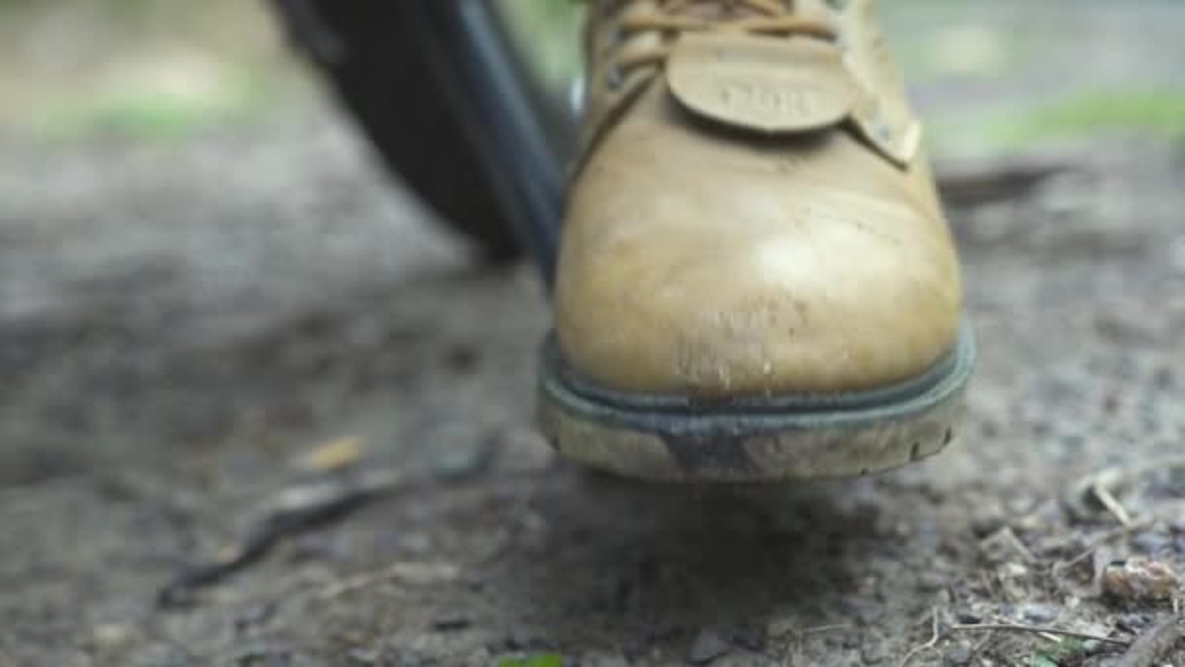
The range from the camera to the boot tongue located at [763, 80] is 55 centimeters.
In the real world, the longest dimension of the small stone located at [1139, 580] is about 2 centimeters.
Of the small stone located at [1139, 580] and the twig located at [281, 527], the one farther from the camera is the twig.
